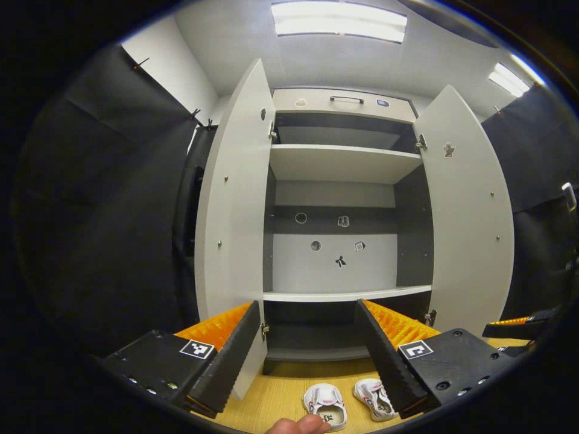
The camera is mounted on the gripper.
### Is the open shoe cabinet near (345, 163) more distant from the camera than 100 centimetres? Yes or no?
no

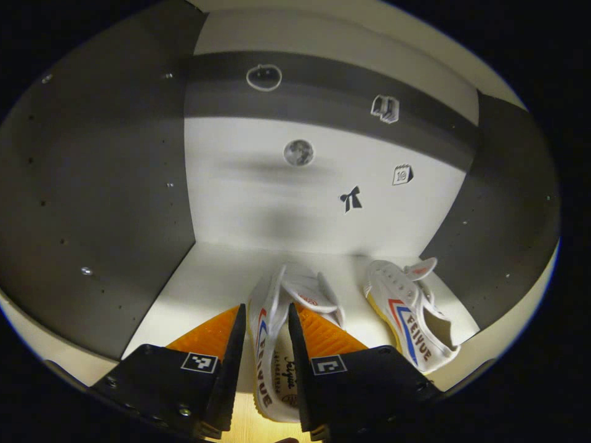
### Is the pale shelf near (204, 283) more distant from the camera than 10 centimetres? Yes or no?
yes

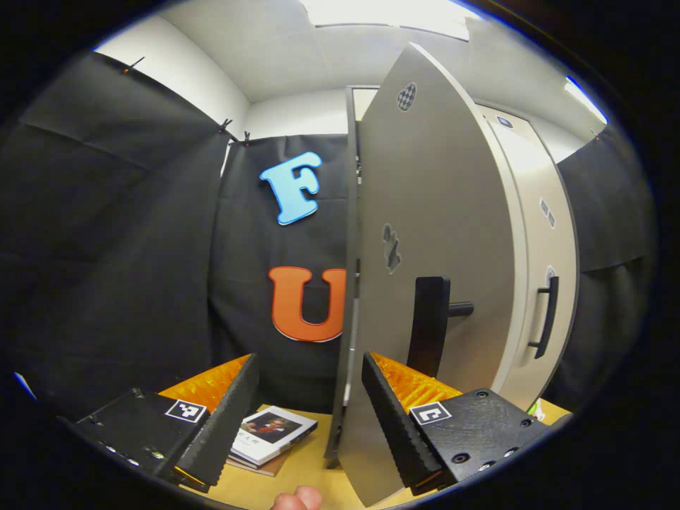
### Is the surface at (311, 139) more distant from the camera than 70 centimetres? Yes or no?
yes

